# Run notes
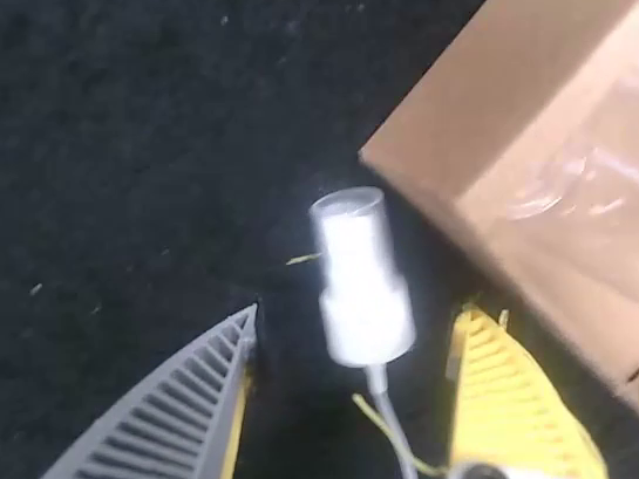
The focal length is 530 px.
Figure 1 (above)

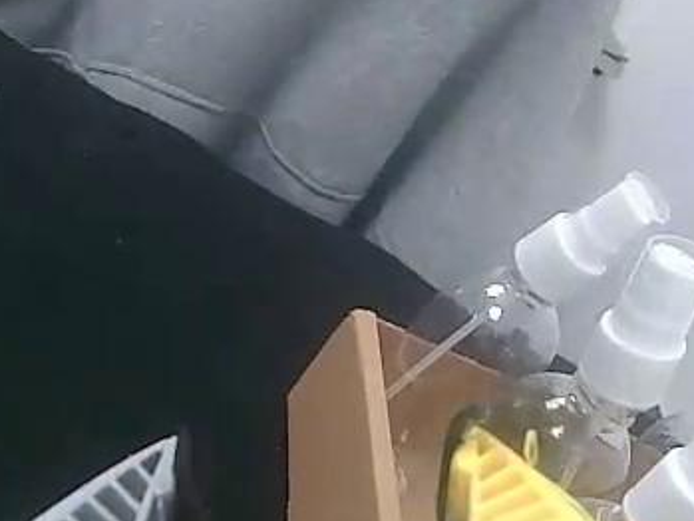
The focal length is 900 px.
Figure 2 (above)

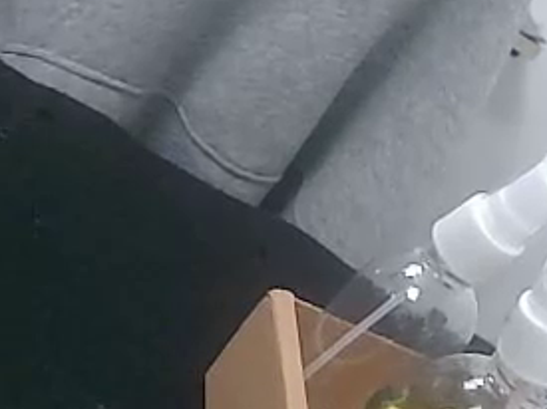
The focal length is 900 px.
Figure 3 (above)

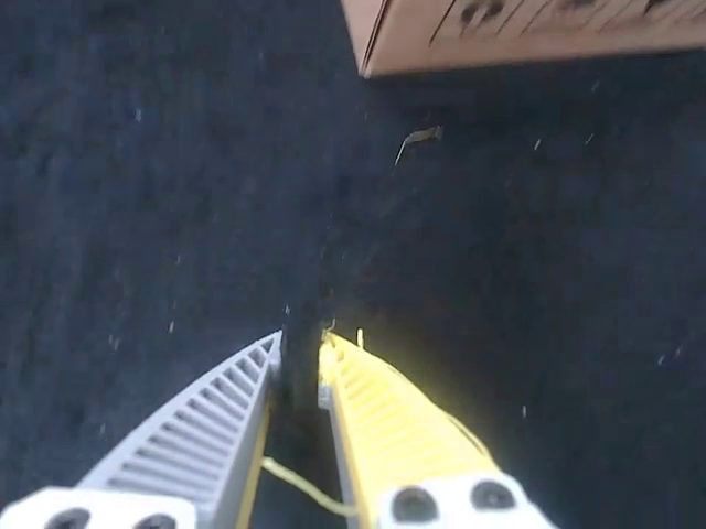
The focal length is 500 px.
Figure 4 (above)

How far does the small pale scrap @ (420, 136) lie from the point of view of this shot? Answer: 17.2 centimetres.
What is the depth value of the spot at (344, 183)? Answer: 16.4 centimetres.
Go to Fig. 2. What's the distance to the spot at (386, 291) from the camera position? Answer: 47.5 centimetres.
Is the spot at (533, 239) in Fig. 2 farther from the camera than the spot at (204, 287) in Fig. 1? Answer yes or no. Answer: Yes.
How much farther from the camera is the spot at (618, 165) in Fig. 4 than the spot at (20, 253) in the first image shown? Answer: 4.8 centimetres.
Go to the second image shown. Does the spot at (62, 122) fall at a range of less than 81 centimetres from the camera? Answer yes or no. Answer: Yes.
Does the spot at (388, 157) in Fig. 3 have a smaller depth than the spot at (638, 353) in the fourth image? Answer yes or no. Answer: No.
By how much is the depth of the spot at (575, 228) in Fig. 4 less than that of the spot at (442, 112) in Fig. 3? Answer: 52.1 centimetres.
